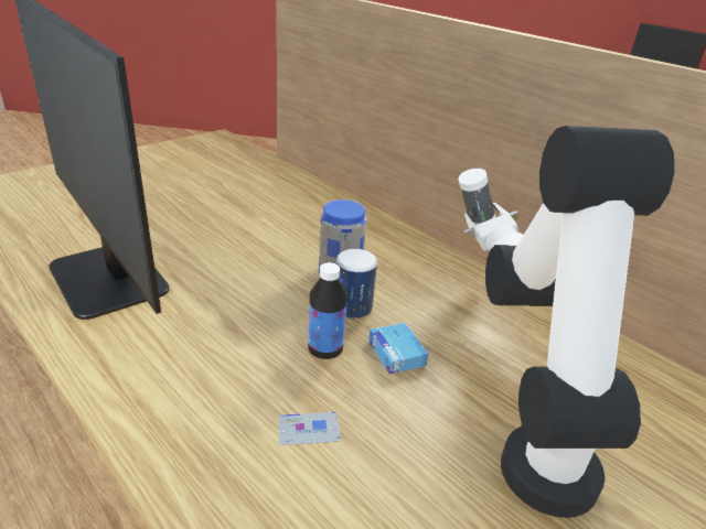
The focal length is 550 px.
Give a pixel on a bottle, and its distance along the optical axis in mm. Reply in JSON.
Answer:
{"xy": [477, 195], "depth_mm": 1011}

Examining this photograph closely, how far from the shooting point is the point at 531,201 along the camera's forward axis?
4.337 feet

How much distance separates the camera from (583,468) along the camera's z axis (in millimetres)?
686

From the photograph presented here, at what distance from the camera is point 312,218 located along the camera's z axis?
52.11 inches

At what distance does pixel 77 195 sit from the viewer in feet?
3.438

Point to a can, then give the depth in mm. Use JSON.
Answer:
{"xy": [357, 280], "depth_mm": 954}

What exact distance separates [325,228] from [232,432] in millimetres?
422

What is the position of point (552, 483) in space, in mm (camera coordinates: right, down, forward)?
(252, 277, 692)

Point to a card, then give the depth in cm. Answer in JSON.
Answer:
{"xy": [308, 428], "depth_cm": 78.3}

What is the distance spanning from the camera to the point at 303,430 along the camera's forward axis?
2.556 feet

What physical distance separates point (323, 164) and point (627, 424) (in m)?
1.394

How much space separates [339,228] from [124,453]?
0.514m

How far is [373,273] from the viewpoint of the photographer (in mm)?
965

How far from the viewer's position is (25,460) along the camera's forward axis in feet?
5.409

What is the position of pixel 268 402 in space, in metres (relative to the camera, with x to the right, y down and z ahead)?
(-0.126, 0.207, 0.819)

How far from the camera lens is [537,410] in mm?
657

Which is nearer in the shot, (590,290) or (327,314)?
(590,290)

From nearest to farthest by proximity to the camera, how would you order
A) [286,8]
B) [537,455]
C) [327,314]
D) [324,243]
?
[537,455]
[327,314]
[324,243]
[286,8]

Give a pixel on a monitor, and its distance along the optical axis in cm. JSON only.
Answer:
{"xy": [93, 163], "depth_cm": 86.0}

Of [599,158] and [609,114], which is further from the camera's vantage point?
[609,114]

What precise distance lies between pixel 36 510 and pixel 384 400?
123.9cm
